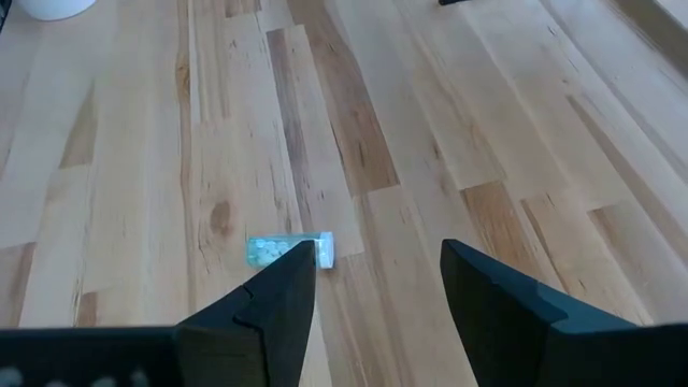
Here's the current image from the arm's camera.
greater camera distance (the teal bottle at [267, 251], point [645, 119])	Point [645, 119]
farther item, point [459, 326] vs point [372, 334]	Point [372, 334]
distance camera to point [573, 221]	10.6 inches
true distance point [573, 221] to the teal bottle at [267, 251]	9.4 inches
